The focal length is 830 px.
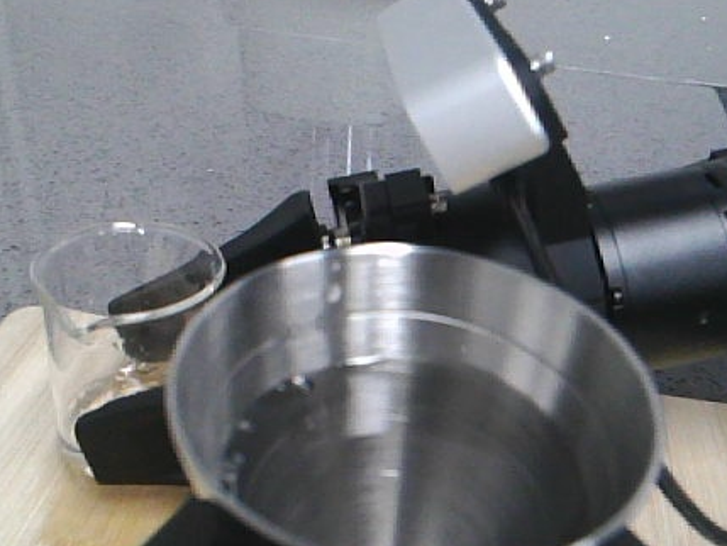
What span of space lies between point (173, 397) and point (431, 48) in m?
0.125

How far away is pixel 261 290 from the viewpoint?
101 mm

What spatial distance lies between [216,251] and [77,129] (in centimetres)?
29.1

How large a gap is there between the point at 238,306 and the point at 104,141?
1.375 ft

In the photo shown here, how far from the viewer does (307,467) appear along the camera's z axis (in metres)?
0.114

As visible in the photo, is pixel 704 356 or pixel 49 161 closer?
pixel 704 356

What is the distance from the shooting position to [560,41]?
0.709 metres

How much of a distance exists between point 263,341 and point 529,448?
37 mm

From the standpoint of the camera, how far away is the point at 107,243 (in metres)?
0.247

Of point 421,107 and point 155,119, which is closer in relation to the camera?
point 421,107

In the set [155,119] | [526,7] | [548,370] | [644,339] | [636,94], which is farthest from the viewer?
[526,7]

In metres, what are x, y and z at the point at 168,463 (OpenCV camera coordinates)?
(-0.054, 0.053, 0.237)

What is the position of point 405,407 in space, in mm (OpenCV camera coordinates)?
(6, 18, 115)

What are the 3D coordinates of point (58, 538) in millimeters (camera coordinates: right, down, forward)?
(-85, 74, 241)

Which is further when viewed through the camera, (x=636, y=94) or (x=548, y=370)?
(x=636, y=94)

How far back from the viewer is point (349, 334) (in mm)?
110

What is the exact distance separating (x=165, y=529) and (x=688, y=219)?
184 millimetres

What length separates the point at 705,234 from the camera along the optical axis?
228mm

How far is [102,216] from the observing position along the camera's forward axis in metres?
0.419

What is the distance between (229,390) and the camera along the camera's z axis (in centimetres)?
10.1

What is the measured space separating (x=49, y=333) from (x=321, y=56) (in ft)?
1.462

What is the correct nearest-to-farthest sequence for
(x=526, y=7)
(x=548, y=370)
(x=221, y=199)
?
(x=548, y=370), (x=221, y=199), (x=526, y=7)

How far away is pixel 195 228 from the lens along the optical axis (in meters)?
0.416
